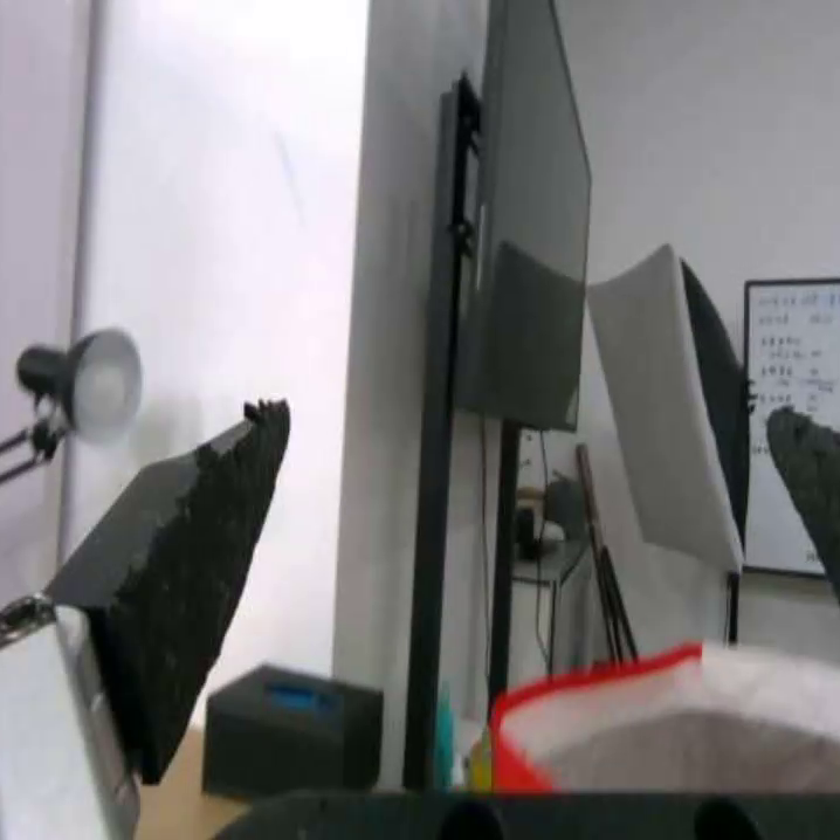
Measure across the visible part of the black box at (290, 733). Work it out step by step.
Real size ≈ 22.2 cm
Edge pixels: (206, 729), (380, 739)
Size in the image = √((380 - 206)² + (739 - 729)²) = 174 px
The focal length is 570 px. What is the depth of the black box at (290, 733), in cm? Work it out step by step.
Distance = focal length · real size / size in the image = 570 · 22.2 / 174 = 72.7 cm
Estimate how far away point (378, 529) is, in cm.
93.8
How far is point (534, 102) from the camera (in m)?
0.934
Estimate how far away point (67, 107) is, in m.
0.937
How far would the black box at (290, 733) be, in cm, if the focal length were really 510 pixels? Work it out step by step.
Distance = focal length · real size / size in the image = 510 · 22.2 / 174 = 65.1 cm
